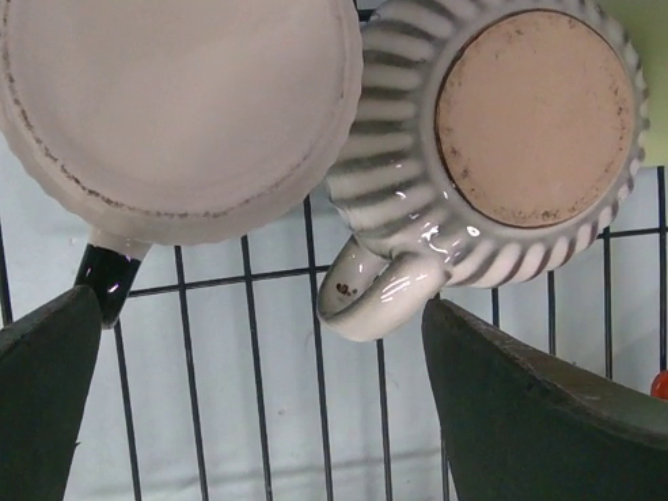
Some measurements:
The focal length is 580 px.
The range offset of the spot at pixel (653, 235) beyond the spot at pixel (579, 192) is 132 mm.
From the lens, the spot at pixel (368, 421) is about 274 mm away.
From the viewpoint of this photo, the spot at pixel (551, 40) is 163 mm away.
